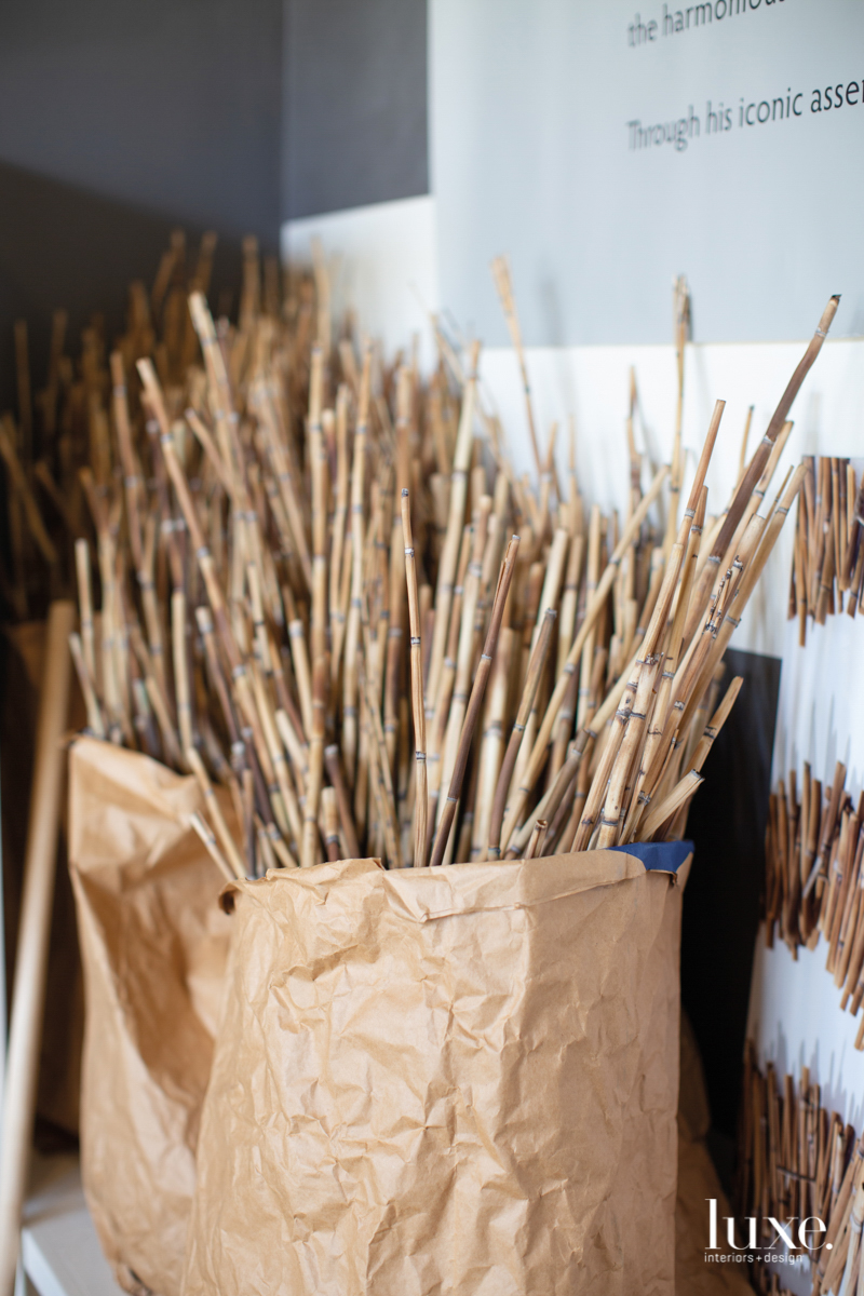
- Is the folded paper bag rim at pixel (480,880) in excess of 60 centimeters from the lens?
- Yes.
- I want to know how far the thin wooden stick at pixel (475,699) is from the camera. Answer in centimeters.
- Depth: 99.5 centimeters.
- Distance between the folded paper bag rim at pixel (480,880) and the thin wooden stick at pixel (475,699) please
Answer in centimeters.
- They're about 15.2 centimeters apart.
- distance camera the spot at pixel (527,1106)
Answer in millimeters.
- About 956 millimeters.
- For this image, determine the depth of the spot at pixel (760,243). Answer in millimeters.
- It's 1162 millimeters away.
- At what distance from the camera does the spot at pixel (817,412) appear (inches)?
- I'd estimate 44.6 inches.
